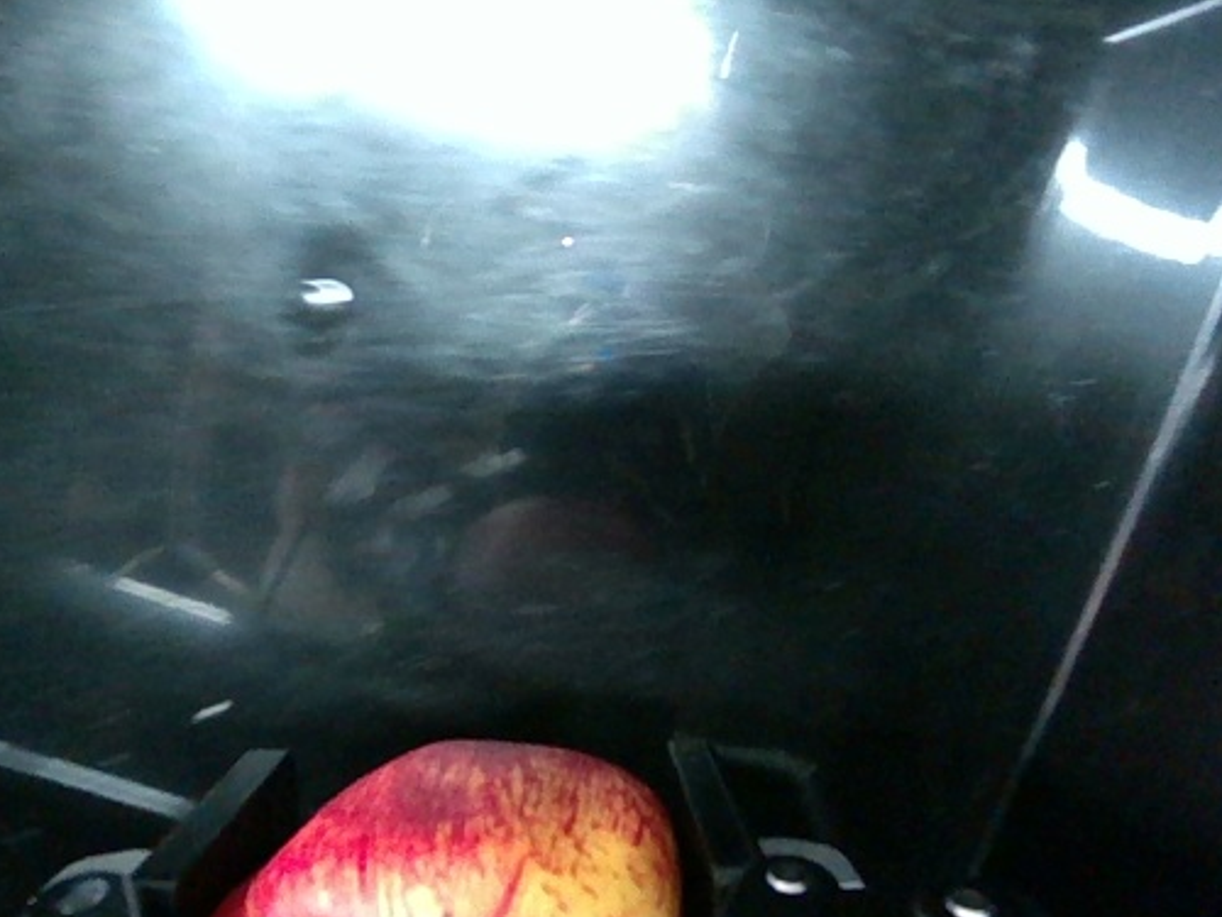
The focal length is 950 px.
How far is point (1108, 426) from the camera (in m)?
0.157
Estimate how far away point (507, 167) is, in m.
0.157
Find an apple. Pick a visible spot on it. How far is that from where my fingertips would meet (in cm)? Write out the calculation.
Where the fingertips would meet: pixel (480, 784), depth ≈ 16.4 cm
Apple: pixel (480, 869), depth ≈ 11.4 cm
Ahead = object depth − fingertip depth = 11.4 − 16.4 = -5.0 cm
Right of the fingertips ≈ 0.3 cm
Down from the fingertips ≈ -0.9 cm
Total distance = √(ahead² + right² + down²) = √((-5.0)² + 0.3² + (-0.9)²) = 5.1 cm
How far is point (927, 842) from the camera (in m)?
0.175
